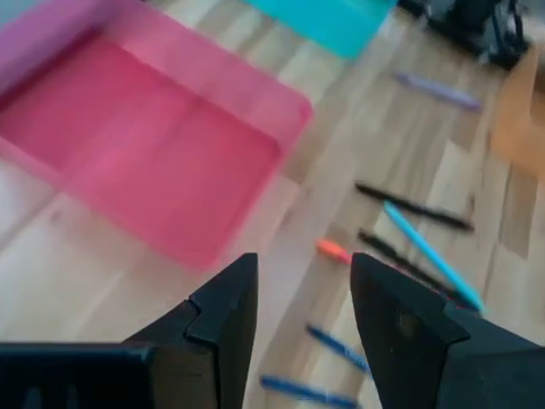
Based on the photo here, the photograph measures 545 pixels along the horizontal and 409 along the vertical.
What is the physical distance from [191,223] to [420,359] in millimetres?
292

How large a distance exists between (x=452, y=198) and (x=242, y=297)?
40.9 centimetres

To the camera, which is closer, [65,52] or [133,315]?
[133,315]

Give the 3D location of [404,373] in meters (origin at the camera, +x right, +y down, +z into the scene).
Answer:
(0.027, 0.034, 0.073)

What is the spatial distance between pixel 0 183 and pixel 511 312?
0.505 meters

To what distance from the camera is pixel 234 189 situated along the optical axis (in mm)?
365

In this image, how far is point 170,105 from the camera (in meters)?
0.388

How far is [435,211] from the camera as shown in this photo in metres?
0.407

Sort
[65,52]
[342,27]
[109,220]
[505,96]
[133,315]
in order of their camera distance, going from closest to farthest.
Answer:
[133,315] < [109,220] < [65,52] < [342,27] < [505,96]

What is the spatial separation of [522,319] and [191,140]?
391 mm

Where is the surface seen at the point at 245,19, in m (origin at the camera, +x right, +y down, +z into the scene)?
(-0.034, -0.234, 0.467)

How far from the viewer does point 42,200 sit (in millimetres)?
318

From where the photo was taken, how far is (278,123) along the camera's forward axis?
389 mm

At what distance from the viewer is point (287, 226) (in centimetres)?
36.1

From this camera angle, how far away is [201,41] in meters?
0.352

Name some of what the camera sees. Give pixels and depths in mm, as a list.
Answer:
- pink rectangular plastic bin (127, 148): 356 mm

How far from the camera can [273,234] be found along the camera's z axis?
35.4cm

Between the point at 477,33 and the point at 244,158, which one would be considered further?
the point at 477,33
